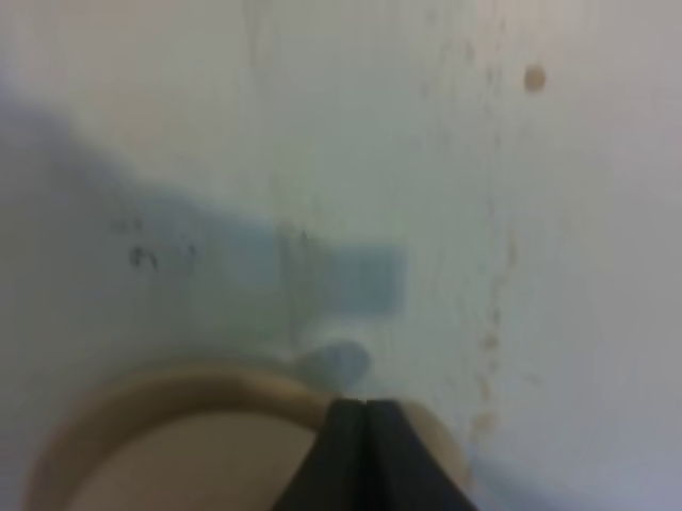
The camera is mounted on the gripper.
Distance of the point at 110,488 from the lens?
About 184 mm.
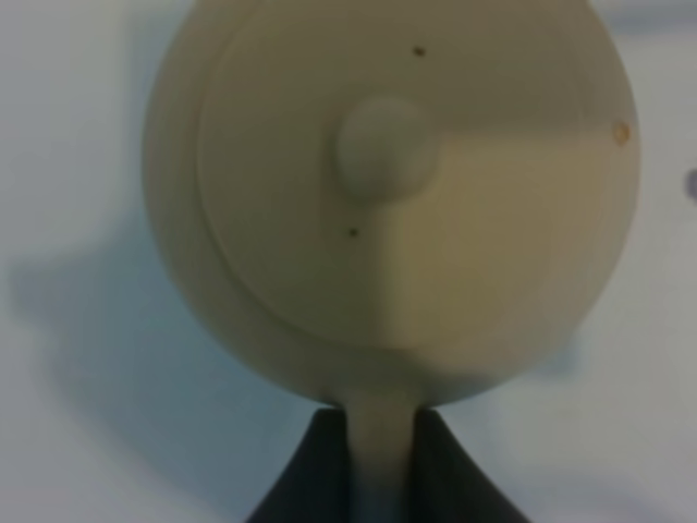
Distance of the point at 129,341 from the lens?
About 244 mm.
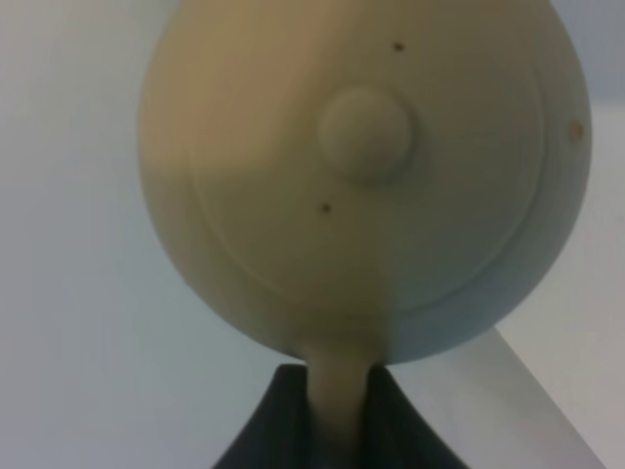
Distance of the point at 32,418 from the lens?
About 314 mm.
